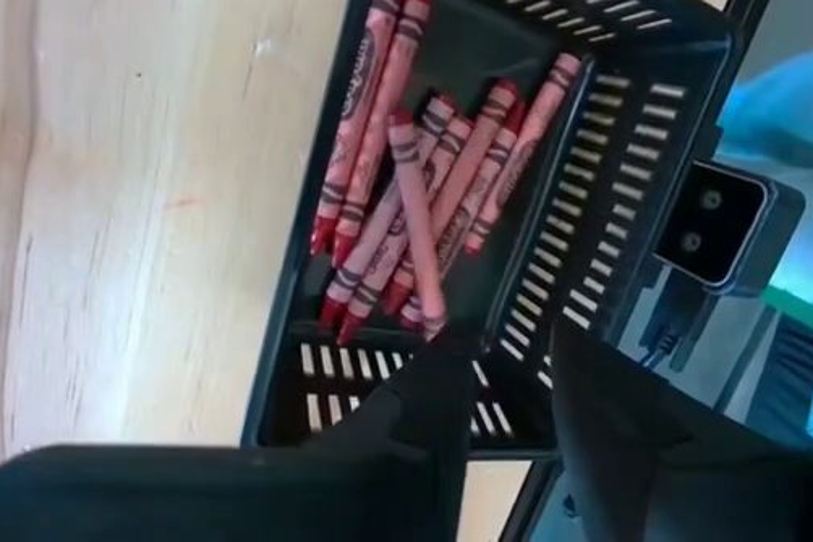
Question: Suppose the reddish-pink paper-wrapped crayon at (567, 63) gets packed so it sits right over the pink-red crayon at (412, 21). In the photo, does the reddish-pink paper-wrapped crayon at (567, 63) move left or right?
(1) left
(2) right
Answer: (1)

Question: If the arm must approach the red crayon at (438, 114) from the side without crossing over the reddish-pink paper-wrapped crayon at (567, 63) in the image, should it come from the left or right?
(1) right
(2) left
Answer: (2)

